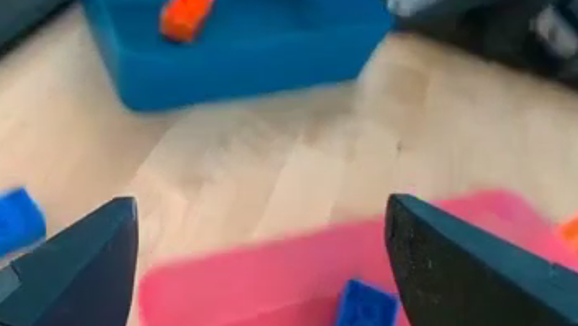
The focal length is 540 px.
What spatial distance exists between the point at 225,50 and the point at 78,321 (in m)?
0.348

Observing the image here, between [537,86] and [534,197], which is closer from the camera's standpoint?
[534,197]

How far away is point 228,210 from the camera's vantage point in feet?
1.238

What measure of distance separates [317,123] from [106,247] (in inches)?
15.35

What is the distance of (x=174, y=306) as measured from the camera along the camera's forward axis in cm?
28.8

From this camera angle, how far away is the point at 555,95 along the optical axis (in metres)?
0.591

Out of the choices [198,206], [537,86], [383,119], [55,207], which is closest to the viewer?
[55,207]

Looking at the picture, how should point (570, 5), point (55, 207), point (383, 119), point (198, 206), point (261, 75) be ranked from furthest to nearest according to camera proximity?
point (383, 119) → point (261, 75) → point (198, 206) → point (55, 207) → point (570, 5)

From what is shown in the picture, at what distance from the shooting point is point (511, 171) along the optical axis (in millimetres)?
487

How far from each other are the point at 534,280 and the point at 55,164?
0.348 metres

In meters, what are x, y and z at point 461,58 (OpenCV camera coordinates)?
(0.181, -0.112, 0.597)

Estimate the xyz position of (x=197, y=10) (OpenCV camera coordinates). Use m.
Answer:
(-0.087, -0.143, 0.491)

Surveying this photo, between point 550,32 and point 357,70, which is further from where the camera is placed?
point 357,70

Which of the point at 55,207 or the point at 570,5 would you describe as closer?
the point at 570,5

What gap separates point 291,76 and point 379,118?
0.288ft

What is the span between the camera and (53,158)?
1.196 ft

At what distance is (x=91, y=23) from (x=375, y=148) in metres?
0.271

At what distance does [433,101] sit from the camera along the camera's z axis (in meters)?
0.532

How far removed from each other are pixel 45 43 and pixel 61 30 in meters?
0.026

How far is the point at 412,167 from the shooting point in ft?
1.503

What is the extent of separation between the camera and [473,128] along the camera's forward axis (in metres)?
0.517

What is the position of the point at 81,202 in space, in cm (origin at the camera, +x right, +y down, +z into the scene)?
(-14.0, 2.7, 34.7)

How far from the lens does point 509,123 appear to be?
53.6 centimetres
